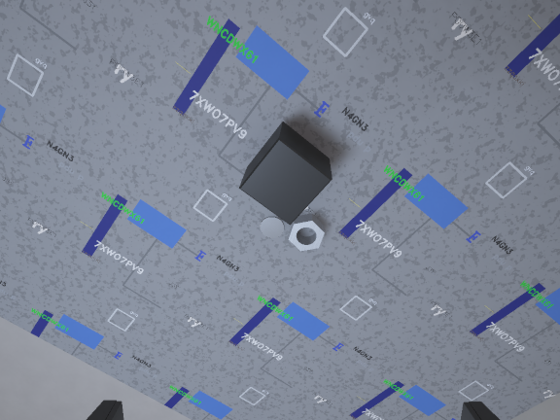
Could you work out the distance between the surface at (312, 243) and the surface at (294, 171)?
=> 10.1 cm.
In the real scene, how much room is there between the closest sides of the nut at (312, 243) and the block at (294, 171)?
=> 1.9 cm.
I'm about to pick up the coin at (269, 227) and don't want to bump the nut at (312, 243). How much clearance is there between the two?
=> 0.6 cm.
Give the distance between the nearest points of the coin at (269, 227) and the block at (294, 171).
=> 2.5 cm.
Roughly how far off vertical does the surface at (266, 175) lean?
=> 90 deg.
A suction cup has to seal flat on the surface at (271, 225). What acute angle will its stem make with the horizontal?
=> 90 deg.
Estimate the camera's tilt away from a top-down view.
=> 26 deg.
